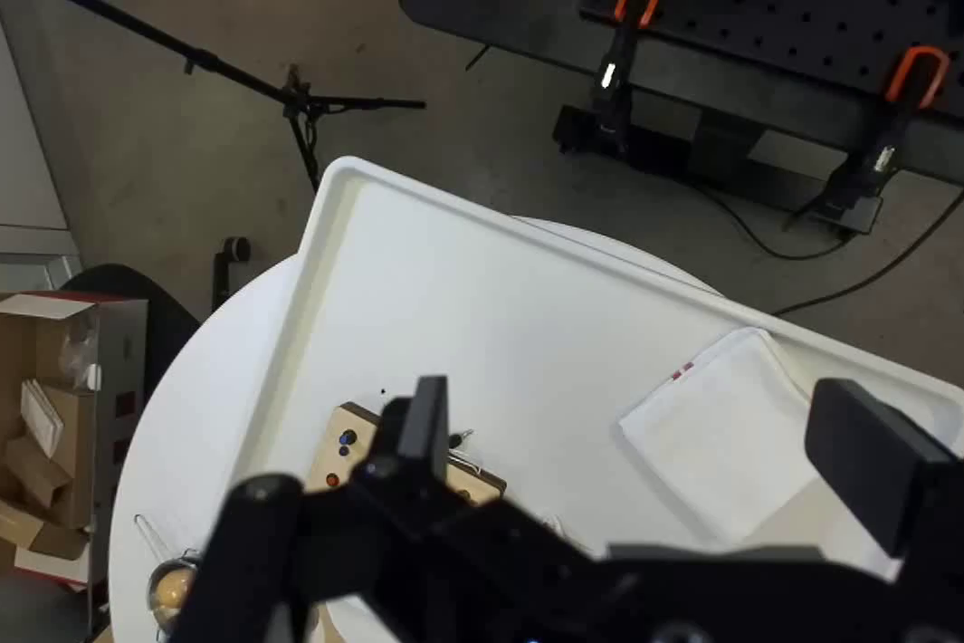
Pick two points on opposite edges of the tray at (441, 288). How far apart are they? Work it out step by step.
Real size ≈ 27.9 cm
Edges: (574, 538), (658, 274)
Apparent size = √((658 − 574)² + (538 − 274)²) = 277 px
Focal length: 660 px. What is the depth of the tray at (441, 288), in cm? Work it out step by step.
Distance from the camera = focal length × real size ÷ apparent size = 660 × 27.9 ÷ 277 = 66.5 cm
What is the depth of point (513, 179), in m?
1.492
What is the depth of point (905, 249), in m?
1.288
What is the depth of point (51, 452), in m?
1.043
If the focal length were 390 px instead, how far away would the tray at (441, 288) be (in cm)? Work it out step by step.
Distance from the camera = focal length × real size ÷ apparent size = 390 × 27.9 ÷ 277 = 39.3 cm
